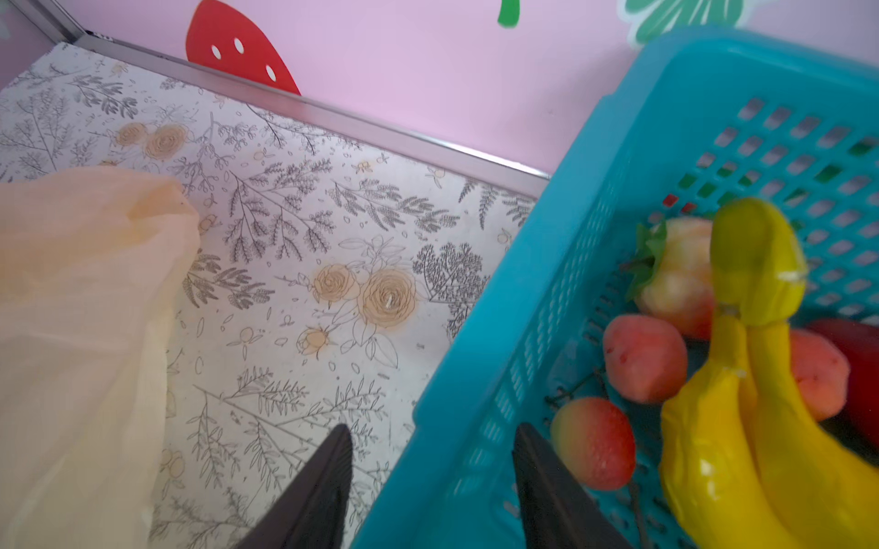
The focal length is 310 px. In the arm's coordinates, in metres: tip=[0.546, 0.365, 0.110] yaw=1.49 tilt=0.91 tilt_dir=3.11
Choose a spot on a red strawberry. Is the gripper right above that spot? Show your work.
Red strawberry: at (227, 44)
Where the gripper would land: (431, 443)
Offset right in the picture: about -0.206 m
Offset up in the picture: about 0.322 m
Picture right, in the arm's axes = (cos(yaw), sin(yaw)) = (cos(1.49), sin(1.49)) = (0.081, 0.997)
Picture up, in the arm's axes = (-sin(yaw), cos(yaw)) = (-0.997, 0.081)
Move = offset right * picture right + offset up * picture up = -0.206 * (0.081, 0.997) + 0.322 * (-0.997, 0.081) = (-0.338, -0.179) m
Target = tip + move = (0.546, 0.365) + (-0.338, -0.179) = (0.208, 0.186) m
Length of the move = sqrt((-0.338)^2 + (-0.179)^2) = 0.382 m
Lined up (within 0.02 m)? 0.382 >= 0.02, so no
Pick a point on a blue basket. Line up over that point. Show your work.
Blue basket: at (734, 113)
Where the gripper would land: (431, 443)
Offset right in the picture: about 0.143 m
Offset up in the picture: about 0.128 m
Picture right, in the arm's axes = (cos(yaw), sin(yaw)) = (cos(1.49), sin(1.49)) = (0.081, 0.997)
Picture up, in the arm's axes = (-sin(yaw), cos(yaw)) = (-0.997, 0.081)
Move = offset right * picture right + offset up * picture up = 0.143 * (0.081, 0.997) + 0.128 * (-0.997, 0.081) = (-0.116, 0.153) m
Target = tip + move = (0.546, 0.365) + (-0.116, 0.153) = (0.430, 0.518) m
Length of the move = sqrt((-0.116)^2 + 0.153^2) = 0.192 m
Already lined up (within 0.02 m)? 0.192 >= 0.02, so no
